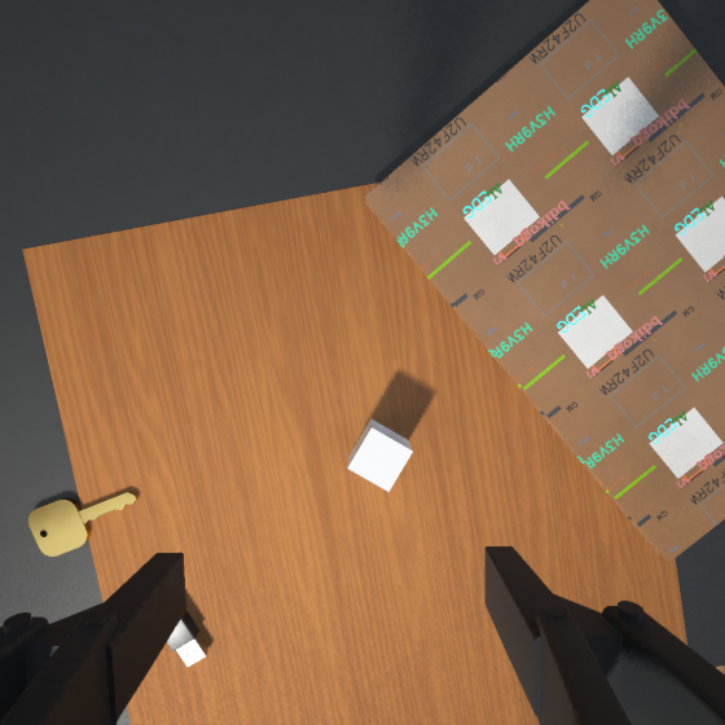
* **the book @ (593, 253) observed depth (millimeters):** 229
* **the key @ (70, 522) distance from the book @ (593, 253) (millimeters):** 305
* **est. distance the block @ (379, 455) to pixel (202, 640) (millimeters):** 148
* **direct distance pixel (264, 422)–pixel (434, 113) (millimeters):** 182
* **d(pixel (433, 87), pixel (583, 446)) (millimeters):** 198
